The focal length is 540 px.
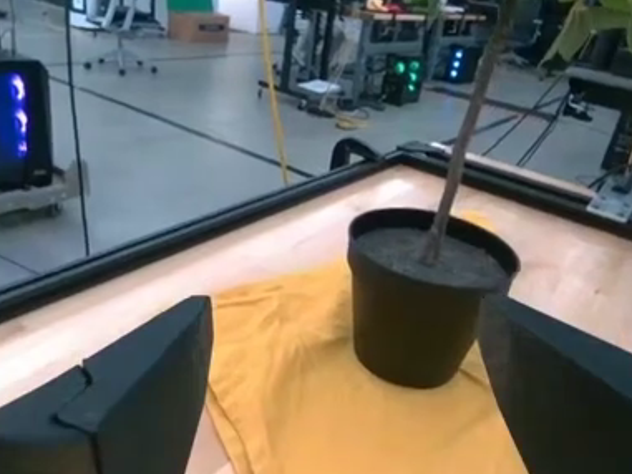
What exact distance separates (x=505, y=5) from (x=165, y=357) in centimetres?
28.9

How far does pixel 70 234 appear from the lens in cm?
200.0

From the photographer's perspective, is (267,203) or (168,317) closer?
(168,317)

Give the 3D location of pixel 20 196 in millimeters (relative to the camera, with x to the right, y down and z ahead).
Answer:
(-1148, -158, 2045)

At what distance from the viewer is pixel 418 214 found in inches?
17.08

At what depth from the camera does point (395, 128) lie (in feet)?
11.601

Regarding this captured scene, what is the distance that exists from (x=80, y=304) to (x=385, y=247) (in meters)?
0.244

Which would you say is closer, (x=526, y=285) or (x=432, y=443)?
(x=432, y=443)

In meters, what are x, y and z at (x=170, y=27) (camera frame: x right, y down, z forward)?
(-1.405, -2.019, 5.088)

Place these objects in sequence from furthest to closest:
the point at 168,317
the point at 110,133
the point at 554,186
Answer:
1. the point at 110,133
2. the point at 554,186
3. the point at 168,317

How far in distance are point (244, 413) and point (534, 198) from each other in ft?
1.905

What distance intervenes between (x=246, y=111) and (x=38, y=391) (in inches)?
148.81

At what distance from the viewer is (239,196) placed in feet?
7.869

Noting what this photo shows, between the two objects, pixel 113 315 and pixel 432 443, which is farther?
pixel 113 315

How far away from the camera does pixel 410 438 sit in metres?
0.340

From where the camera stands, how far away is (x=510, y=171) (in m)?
0.844

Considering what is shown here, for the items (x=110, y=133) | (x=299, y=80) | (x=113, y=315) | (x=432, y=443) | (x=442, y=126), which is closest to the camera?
(x=432, y=443)

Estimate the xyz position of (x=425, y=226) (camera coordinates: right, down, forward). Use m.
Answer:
(0.087, -0.009, 0.433)

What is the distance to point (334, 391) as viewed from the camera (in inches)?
14.59

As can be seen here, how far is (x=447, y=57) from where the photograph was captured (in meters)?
4.909

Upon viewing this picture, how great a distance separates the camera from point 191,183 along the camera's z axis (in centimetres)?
246.7

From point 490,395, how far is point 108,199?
2.072 metres

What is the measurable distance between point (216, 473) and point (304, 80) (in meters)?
4.032
